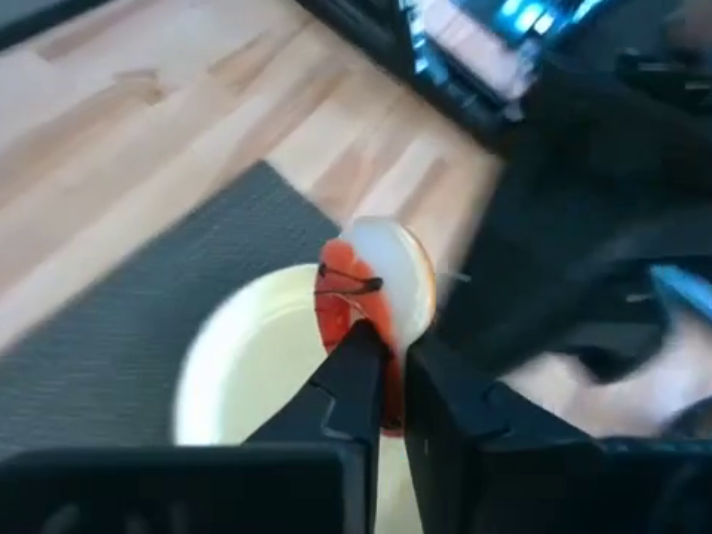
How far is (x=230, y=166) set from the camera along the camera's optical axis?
37.6 cm

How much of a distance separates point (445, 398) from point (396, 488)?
27.3 centimetres

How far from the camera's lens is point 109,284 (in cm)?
30.4

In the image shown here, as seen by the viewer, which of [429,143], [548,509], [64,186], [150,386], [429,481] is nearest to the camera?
[548,509]

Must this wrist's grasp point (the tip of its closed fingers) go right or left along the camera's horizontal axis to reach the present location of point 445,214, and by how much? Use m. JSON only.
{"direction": "right", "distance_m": 0.073}

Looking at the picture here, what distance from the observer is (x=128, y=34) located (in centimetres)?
38.9

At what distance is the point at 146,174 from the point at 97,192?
3.6 cm

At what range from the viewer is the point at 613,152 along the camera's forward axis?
10.6 cm

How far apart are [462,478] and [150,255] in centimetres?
30.1

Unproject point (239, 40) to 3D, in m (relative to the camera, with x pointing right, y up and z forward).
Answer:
(-0.105, 0.204, 0.434)

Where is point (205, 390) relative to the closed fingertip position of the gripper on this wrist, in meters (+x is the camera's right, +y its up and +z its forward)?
(-0.098, -0.054, 0.175)

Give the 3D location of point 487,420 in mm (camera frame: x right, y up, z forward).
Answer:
(17, -20, 64)

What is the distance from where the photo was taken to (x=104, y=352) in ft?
0.940

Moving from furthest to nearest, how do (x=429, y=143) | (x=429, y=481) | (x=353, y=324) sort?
(x=429, y=143)
(x=353, y=324)
(x=429, y=481)

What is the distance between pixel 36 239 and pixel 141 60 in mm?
175

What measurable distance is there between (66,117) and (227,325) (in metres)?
0.193

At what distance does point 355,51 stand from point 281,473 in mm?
514

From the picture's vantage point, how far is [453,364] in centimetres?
8.2

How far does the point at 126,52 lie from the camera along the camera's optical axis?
382 mm

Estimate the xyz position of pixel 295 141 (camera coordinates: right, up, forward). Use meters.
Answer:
(-0.051, 0.106, 0.411)

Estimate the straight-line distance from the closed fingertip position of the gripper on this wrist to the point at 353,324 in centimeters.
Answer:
1.5

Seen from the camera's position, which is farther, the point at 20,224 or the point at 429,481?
the point at 20,224

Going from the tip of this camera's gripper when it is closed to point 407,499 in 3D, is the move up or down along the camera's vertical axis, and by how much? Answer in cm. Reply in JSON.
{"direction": "down", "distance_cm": 13.2}

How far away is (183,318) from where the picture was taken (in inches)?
12.33

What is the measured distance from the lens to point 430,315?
9.2 centimetres

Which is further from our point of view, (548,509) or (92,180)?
(92,180)

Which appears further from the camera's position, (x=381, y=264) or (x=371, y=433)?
(x=381, y=264)
